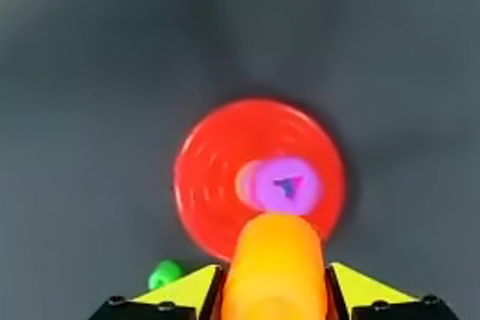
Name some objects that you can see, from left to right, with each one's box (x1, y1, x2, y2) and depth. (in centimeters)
1. green toy: [147, 259, 184, 291], 33.9 cm
2. red plate: [173, 99, 346, 261], 37.8 cm
3. purple cup: [250, 156, 322, 215], 27.5 cm

